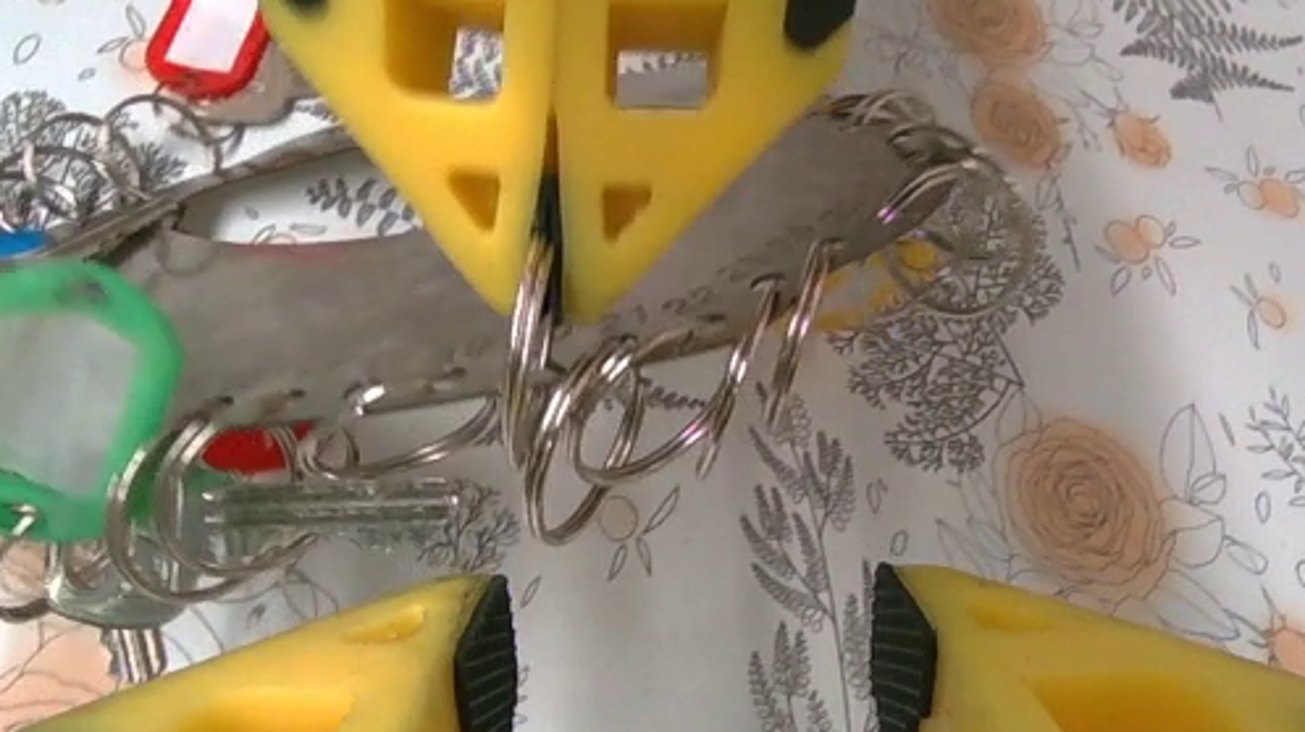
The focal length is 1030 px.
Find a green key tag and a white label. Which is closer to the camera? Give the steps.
Green key tag: at (59, 363), depth: about 10.0 cm
White label: at (211, 35), depth: about 22.7 cm
Compare the depths: 10.0 < 22.7
Answer: green key tag
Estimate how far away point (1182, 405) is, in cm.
24.4
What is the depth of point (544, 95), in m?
0.089
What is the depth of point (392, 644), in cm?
7.6
